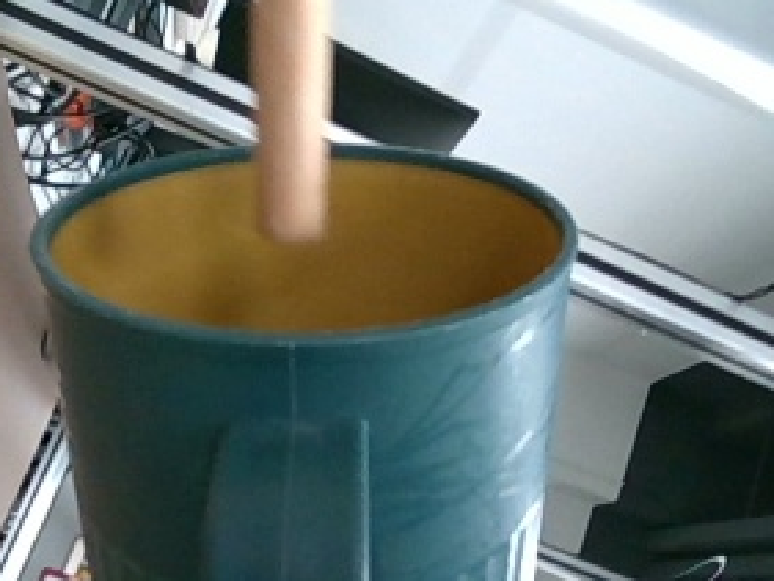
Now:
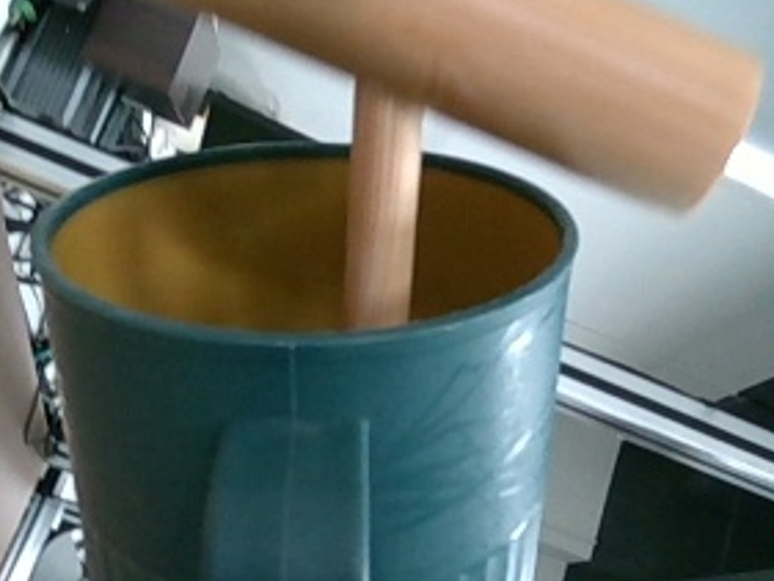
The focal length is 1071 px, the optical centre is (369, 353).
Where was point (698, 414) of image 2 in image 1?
[736, 313]
